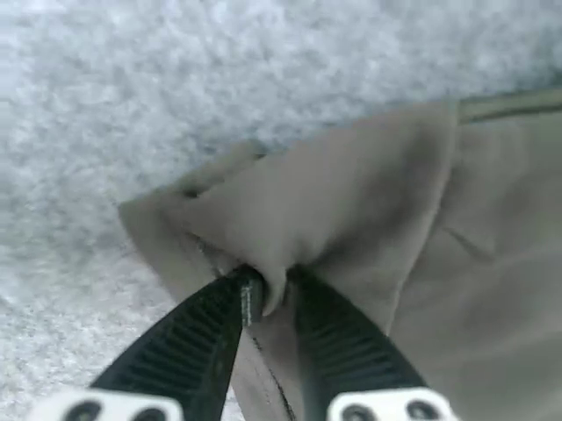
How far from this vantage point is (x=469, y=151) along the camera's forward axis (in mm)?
97

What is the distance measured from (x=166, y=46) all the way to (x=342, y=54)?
0.133 feet

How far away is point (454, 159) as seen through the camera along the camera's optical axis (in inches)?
3.87

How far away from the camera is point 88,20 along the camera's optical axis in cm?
9.0

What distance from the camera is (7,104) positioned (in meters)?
0.101

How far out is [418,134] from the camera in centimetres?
9.5

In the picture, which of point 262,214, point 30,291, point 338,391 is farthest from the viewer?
point 30,291

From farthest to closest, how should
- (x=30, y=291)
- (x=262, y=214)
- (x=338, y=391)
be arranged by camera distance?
(x=30, y=291)
(x=262, y=214)
(x=338, y=391)

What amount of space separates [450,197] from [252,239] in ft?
0.179

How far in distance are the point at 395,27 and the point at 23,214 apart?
116 millimetres

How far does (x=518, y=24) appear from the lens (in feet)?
0.275

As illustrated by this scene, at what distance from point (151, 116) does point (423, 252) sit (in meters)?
0.083

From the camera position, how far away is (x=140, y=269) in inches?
5.05

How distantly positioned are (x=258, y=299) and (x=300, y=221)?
31 millimetres

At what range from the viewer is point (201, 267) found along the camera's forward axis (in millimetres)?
123

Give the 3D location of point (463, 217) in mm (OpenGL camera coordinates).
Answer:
(47, -2, -108)

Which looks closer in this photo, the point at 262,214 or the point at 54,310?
the point at 262,214

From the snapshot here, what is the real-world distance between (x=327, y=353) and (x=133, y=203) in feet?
0.225

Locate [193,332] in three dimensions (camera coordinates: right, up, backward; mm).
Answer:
(-23, -29, -95)

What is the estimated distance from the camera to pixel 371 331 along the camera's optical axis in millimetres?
97

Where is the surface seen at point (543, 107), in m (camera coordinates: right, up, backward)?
(0.059, 0.024, -0.093)

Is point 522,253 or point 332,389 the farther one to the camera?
point 522,253
